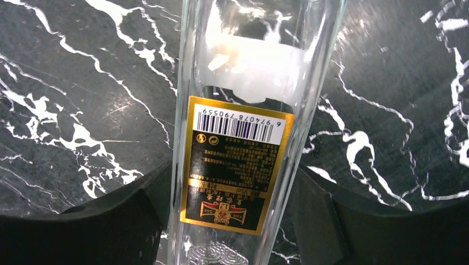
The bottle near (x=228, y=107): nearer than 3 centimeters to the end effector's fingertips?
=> no
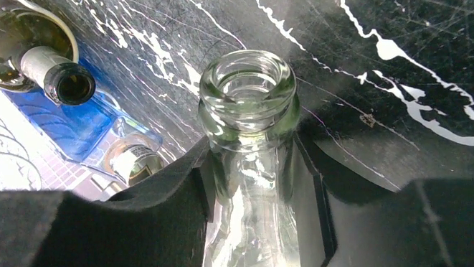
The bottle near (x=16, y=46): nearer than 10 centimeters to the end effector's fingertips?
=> no
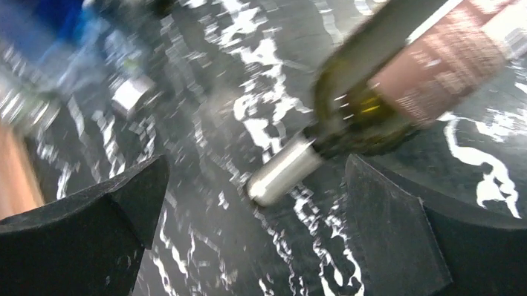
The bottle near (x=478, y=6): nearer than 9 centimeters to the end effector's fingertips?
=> no
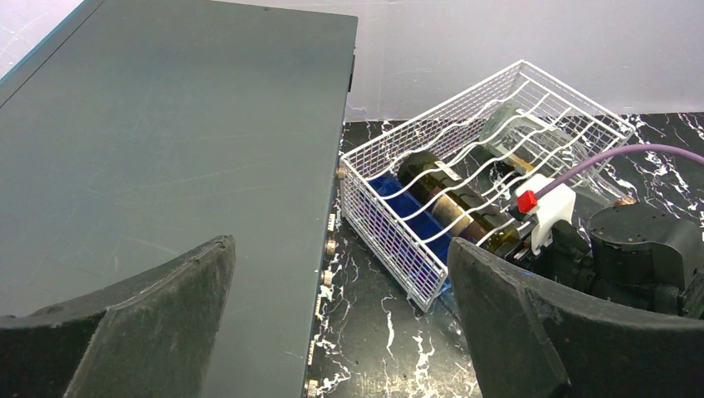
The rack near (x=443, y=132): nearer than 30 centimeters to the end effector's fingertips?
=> no
